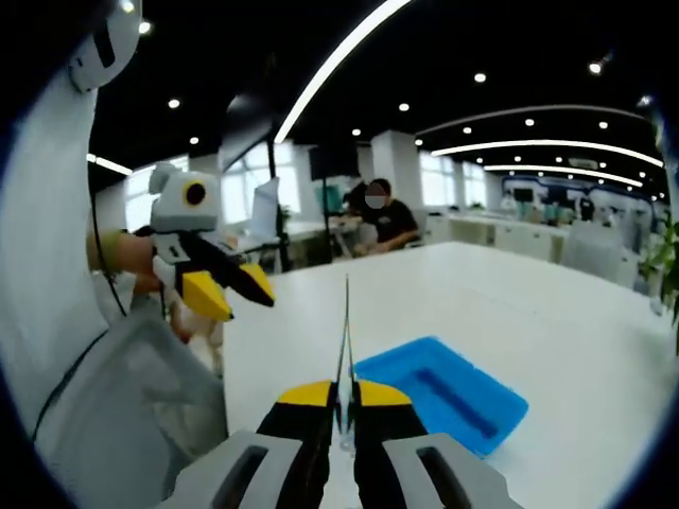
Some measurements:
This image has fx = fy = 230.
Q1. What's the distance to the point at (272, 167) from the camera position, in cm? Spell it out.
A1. Eighty-seven centimetres.

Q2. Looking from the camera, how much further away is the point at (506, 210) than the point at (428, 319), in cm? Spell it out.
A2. Three hundred fifty-two centimetres.

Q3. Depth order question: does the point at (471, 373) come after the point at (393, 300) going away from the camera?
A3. No.

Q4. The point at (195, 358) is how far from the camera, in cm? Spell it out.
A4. Twenty-five centimetres.

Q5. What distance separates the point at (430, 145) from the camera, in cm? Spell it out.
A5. Four hundred thirty-five centimetres.

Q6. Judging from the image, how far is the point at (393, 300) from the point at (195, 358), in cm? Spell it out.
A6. Forty-two centimetres.

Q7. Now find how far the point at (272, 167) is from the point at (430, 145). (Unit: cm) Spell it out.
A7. Four hundred eighty-seven centimetres.

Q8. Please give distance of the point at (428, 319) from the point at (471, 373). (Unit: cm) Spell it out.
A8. Twenty-two centimetres.

